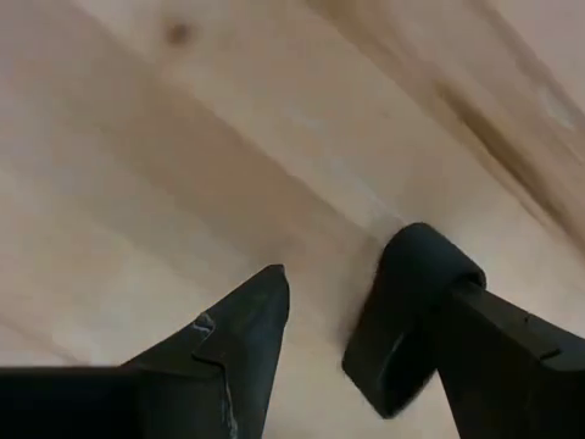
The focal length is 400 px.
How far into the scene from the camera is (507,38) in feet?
0.292

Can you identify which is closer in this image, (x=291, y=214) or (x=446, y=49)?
(x=446, y=49)

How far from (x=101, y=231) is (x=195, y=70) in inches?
2.19

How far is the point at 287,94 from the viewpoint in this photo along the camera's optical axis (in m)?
0.099

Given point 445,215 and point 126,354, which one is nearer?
point 445,215

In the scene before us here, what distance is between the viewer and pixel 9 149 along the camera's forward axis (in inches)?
4.41

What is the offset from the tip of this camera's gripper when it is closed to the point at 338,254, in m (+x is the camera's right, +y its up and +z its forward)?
(-0.005, 0.007, 0.009)

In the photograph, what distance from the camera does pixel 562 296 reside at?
4.61 inches

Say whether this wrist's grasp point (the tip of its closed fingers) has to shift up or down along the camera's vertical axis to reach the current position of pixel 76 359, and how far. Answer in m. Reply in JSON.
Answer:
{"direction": "down", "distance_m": 0.031}

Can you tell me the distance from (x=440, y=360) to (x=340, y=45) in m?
0.078

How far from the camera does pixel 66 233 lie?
122 mm

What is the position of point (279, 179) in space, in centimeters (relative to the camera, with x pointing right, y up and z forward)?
(-0.3, 1.1, 10.9)

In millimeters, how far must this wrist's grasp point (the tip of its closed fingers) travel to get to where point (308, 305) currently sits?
24

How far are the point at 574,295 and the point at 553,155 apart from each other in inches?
1.89

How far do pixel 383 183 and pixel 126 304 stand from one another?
3.52 inches

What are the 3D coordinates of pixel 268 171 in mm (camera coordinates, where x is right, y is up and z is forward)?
(-6, 13, 108)

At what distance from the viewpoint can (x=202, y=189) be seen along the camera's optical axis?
112mm

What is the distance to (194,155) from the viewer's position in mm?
108

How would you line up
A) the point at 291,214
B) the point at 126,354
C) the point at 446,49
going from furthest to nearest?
the point at 126,354, the point at 291,214, the point at 446,49

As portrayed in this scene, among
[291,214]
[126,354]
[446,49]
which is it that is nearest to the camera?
[446,49]

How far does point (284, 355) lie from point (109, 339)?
59 mm

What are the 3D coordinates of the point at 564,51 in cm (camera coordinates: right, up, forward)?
(6.5, 4.0, 8.9)

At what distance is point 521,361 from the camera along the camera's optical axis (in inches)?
2.41

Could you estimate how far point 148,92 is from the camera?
10.2 cm

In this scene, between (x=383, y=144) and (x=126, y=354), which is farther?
(x=126, y=354)

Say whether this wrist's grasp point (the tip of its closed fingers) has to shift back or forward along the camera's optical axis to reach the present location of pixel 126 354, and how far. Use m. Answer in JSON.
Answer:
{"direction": "forward", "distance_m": 0.032}

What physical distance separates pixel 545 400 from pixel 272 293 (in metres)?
0.053
